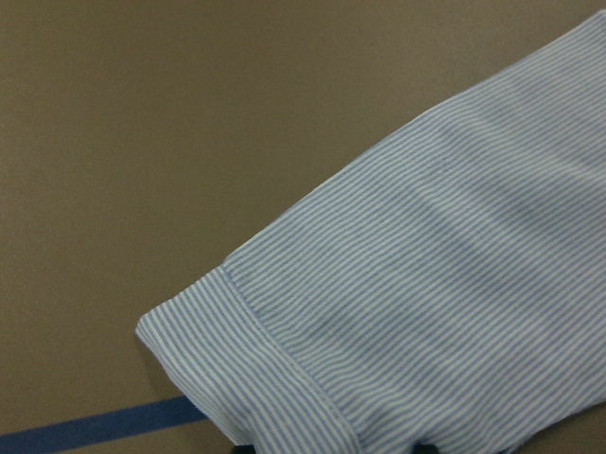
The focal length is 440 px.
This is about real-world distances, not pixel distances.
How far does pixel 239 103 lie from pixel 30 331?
134mm

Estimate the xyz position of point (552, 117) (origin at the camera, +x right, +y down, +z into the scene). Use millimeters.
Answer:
(121, -54, 213)

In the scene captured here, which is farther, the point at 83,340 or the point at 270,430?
the point at 83,340

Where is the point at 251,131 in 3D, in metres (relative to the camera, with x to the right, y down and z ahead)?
(-0.025, -0.047, 0.210)

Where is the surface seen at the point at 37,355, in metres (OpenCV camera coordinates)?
(-0.104, 0.049, 0.171)

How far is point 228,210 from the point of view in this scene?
19.5cm

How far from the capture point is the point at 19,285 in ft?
0.59

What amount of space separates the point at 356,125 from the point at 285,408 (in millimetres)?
131

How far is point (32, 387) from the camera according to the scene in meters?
0.17

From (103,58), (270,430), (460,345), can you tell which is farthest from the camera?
(103,58)

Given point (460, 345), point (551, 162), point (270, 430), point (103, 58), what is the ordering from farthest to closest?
point (103, 58), point (551, 162), point (460, 345), point (270, 430)

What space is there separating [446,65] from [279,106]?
89mm

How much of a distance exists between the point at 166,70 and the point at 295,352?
15.4cm

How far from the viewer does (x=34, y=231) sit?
19.0 centimetres

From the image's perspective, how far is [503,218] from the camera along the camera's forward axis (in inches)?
7.60

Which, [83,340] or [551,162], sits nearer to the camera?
[83,340]

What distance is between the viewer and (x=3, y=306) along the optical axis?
0.18 metres

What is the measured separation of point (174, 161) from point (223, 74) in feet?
0.18

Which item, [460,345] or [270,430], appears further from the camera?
[460,345]

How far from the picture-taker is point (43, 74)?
22.0 cm

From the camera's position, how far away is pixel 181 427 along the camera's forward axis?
0.16m

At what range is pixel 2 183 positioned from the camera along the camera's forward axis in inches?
7.79

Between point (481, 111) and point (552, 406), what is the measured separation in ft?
0.44
